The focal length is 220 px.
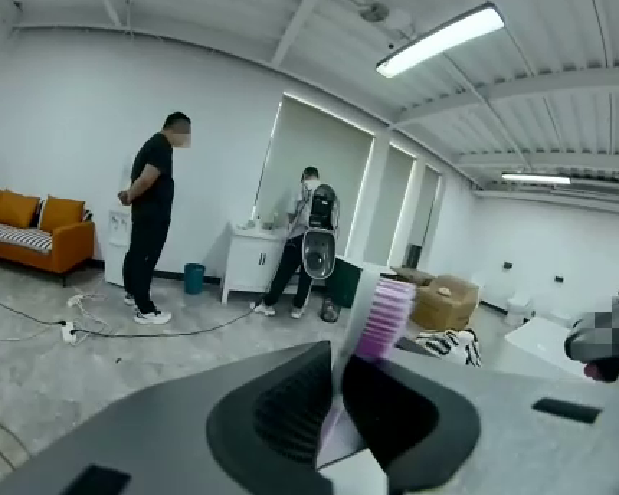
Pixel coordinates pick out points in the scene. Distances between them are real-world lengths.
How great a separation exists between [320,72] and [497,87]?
192.3 centimetres

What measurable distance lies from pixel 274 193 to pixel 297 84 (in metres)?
1.436

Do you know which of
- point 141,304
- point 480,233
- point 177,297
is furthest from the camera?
point 480,233

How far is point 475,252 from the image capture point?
401.9 centimetres

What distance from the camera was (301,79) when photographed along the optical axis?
2.110 metres

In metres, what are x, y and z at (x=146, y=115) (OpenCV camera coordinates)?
(-1.740, -1.341, 1.773)

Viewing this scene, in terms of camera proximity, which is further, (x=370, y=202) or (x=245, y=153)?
(x=370, y=202)

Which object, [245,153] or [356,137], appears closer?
[245,153]

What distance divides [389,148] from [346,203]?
1.196 m

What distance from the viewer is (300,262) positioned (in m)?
1.980

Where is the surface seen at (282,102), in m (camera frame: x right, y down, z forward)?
(-0.354, -1.760, 2.338)

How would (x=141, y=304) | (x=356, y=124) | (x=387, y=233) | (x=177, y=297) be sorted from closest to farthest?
(x=141, y=304)
(x=177, y=297)
(x=356, y=124)
(x=387, y=233)

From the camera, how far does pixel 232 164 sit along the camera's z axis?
7.472 feet

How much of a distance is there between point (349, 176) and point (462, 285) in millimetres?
2152

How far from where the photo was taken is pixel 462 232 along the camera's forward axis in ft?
13.457

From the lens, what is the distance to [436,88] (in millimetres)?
1805

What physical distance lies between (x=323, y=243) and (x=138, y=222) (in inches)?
57.41

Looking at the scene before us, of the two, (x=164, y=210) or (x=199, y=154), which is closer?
(x=164, y=210)

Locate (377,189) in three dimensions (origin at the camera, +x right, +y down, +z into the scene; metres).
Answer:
(1.005, -0.865, 3.028)

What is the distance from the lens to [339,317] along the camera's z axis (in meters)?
2.355

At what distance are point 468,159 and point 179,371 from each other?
4.628 meters

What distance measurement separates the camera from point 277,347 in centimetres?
163.2

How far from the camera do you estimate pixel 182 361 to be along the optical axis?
3.995 feet
